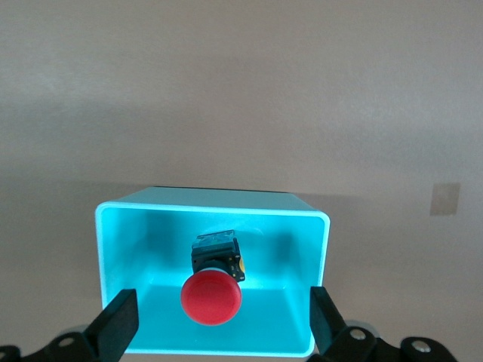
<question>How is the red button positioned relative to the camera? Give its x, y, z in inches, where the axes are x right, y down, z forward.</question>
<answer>(-0.8, 2.8, 7.1)</answer>
